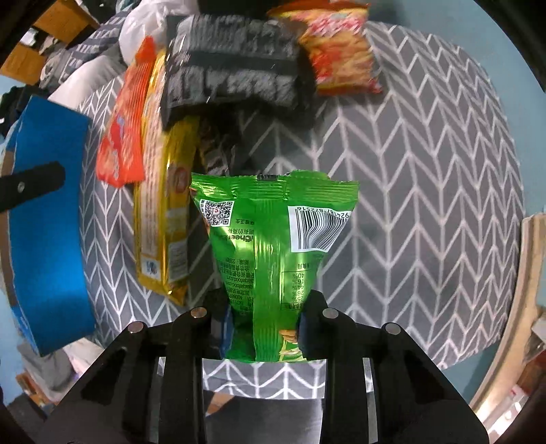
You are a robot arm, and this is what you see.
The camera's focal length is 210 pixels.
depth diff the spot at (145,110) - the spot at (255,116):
-4.3 centimetres.
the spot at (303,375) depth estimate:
14.7 centimetres.
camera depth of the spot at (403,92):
13.1 centimetres.
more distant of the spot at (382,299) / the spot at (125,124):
The spot at (382,299).
